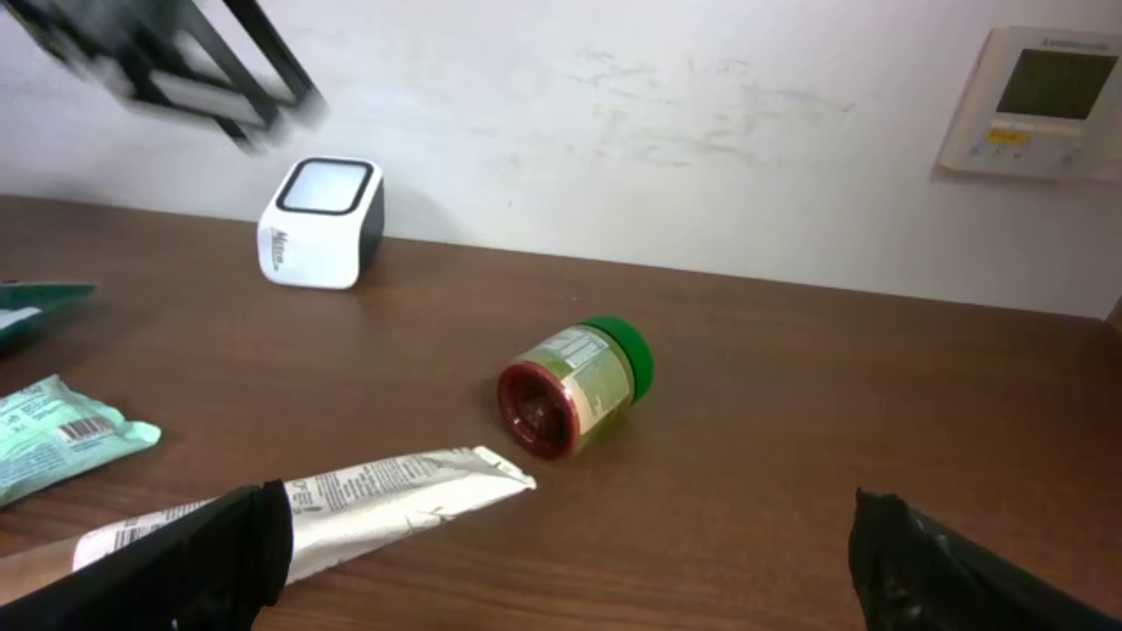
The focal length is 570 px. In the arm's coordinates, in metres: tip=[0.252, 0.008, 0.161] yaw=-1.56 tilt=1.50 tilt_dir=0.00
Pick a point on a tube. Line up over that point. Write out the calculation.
Tube: pixel (363, 505)
Going straight down, the gripper lands: below the picture
Error right in the picture ≈ -0.080 m
Error up in the picture ≈ 0.121 m
Picture right, in the arm's axes = (cos(yaw), sin(yaw)) = (cos(-1.56), sin(-1.56)) = (0.011, -1.000)
Picture up, in the arm's axes = (-sin(yaw), cos(yaw)) = (1.000, 0.011)
Move = error right × picture right + error up × picture up = -0.080 × (0.011, -1.000) + 0.121 × (1.000, 0.011) = (0.120, 0.081) m
New position = tip + move = (0.252, 0.008) + (0.120, 0.081) = (0.372, 0.089) m
Length of the move = √(0.120² + 0.081²) = 0.145 m
Lined up already (within 0.02 m)? 0.145 ≥ 0.02, so no
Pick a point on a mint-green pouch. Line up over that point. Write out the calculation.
Mint-green pouch: pixel (67, 435)
Going straight down, the gripper lands: below the picture
Error right in the picture ≈ -0.251 m
Error up in the picture ≈ 0.166 m
Picture right, in the arm's axes = (cos(yaw), sin(yaw)) = (cos(-1.56), sin(-1.56)) = (0.011, -1.000)
Picture up, in the arm's axes = (-sin(yaw), cos(yaw)) = (1.000, 0.011)
Move = error right × picture right + error up × picture up = -0.251 × (0.011, -1.000) + 0.166 × (1.000, 0.011) = (0.163, 0.253) m
New position = tip + move = (0.252, 0.008) + (0.163, 0.253) = (0.415, 0.261) m
Length of the move = √(0.163² + 0.253²) = 0.301 m
Lined up already (within 0.02 m)? 0.301 ≥ 0.02, so no
